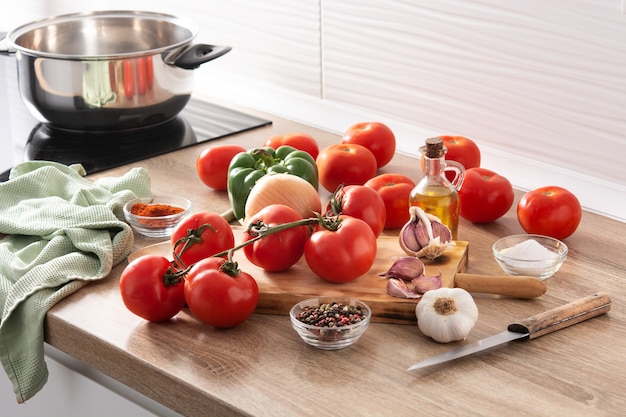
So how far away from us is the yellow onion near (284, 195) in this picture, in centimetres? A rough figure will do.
143 centimetres

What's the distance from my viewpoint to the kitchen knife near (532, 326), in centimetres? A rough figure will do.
127 centimetres

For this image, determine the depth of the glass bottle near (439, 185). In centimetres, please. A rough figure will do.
143 centimetres

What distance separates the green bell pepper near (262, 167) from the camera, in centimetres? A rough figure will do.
153 centimetres

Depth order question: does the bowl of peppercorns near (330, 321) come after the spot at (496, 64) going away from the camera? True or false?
False

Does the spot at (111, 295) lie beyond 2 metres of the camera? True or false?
False

